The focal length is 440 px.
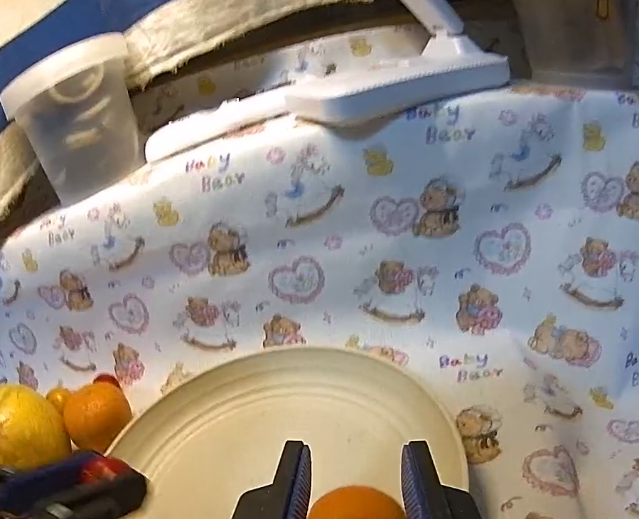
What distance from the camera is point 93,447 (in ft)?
0.783

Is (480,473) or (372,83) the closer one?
(480,473)

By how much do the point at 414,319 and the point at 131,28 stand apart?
0.976ft

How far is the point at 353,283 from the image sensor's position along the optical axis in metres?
0.275

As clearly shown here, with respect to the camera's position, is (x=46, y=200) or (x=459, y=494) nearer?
(x=459, y=494)

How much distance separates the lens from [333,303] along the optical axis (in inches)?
11.14

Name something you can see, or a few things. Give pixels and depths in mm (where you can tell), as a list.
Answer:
- clear plastic cup [75,114]
- bear-print cloth [569,232]: 234 mm

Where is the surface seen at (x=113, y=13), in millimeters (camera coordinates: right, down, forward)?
(-160, -198, 273)

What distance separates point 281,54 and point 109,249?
196 millimetres

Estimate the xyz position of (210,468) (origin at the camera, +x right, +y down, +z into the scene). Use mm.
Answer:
(-62, 111, 212)

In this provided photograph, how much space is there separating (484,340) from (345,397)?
10.0 cm

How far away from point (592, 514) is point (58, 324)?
38.7 centimetres

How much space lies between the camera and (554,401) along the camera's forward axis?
20.7 centimetres

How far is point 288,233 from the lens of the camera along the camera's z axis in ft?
0.869

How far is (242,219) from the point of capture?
262 millimetres

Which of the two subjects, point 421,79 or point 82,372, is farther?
point 82,372

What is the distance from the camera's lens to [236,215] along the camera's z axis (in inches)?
10.25

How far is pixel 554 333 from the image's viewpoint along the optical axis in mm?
246
